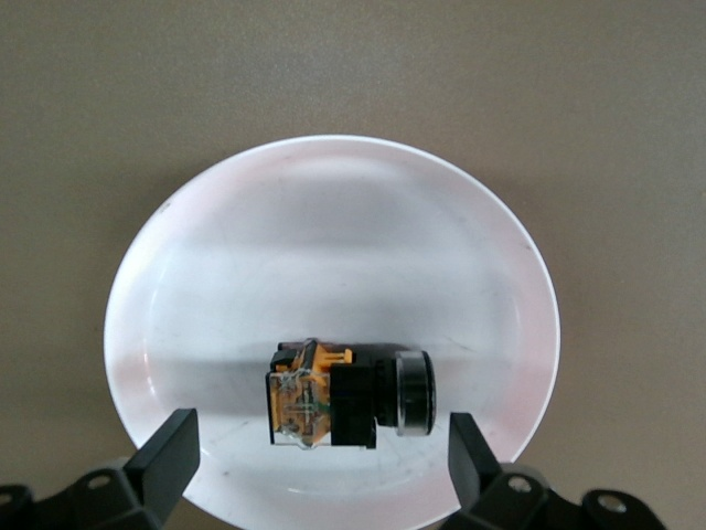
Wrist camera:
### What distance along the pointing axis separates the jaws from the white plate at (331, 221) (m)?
0.019 meters

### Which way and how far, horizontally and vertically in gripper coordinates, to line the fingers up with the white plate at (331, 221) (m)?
0.001 meters right and 0.077 meters up

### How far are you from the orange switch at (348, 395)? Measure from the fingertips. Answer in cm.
1.3 centimeters

